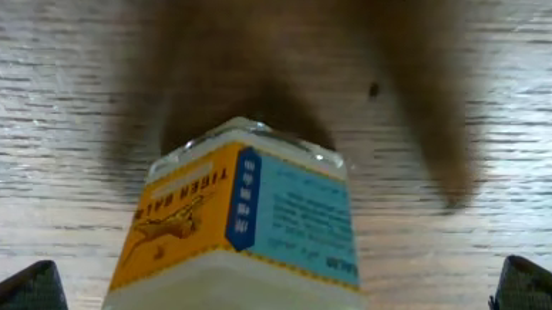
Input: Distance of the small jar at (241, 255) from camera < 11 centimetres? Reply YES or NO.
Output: YES
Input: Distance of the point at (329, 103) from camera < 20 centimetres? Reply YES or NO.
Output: YES
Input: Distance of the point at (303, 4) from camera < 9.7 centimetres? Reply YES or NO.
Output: YES
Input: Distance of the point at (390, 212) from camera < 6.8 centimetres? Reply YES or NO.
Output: NO
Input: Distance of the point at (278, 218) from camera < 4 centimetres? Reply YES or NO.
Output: NO
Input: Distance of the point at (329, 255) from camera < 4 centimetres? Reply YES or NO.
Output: NO
